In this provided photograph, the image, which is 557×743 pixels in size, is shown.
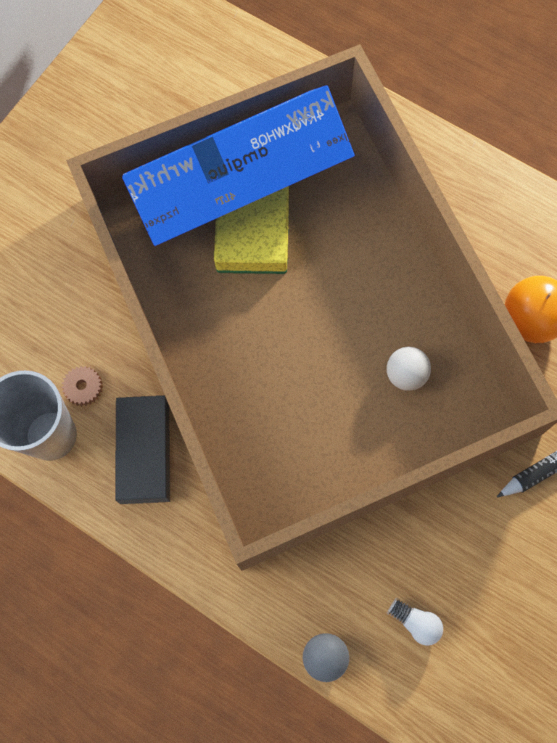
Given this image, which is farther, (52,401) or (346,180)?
(346,180)

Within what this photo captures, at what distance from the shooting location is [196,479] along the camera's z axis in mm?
817

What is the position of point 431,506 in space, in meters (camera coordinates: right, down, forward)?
(0.138, 0.121, 0.807)

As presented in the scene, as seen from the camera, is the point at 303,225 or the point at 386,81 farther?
the point at 386,81

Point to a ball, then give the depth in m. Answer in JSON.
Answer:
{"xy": [408, 368], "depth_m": 0.801}

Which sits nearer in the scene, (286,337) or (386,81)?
(286,337)

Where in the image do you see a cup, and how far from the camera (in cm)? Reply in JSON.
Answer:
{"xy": [34, 416], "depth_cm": 82.7}

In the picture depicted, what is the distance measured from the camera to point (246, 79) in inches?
36.90

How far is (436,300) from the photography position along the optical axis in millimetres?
860

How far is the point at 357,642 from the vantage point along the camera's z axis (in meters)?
0.774

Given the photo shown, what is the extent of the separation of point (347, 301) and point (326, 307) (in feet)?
0.067

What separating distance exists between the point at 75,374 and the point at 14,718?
0.948 meters

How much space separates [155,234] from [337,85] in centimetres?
25.1

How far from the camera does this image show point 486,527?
80.1cm

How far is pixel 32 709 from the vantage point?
5.041 feet

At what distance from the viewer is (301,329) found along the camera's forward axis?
85.4cm

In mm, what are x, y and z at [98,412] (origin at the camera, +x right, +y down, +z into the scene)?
(-168, 38, 837)

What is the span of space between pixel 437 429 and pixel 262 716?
89.9 cm

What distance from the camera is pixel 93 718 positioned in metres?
1.531
